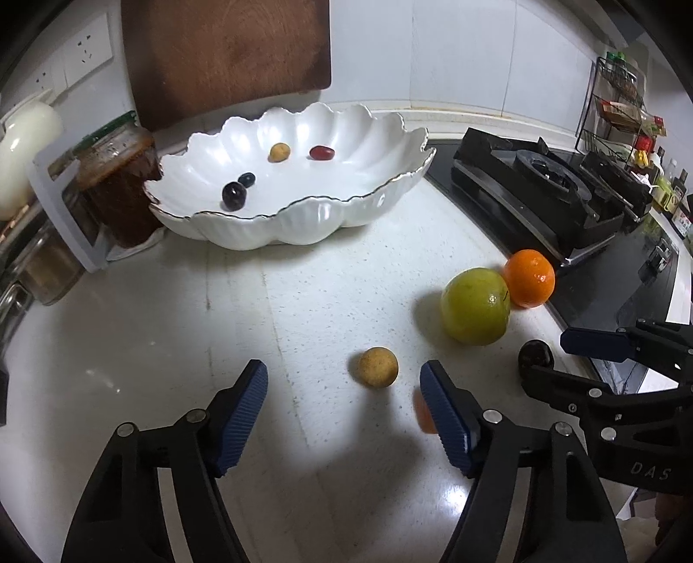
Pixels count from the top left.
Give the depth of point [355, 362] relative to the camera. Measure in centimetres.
~15.9 cm.

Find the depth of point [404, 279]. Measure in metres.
~0.198 m.

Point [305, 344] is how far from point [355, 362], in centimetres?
~3.4 cm.

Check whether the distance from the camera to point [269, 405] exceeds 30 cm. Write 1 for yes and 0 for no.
0

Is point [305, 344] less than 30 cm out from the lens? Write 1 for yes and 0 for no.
1

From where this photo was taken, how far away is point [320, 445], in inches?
~5.1 in.

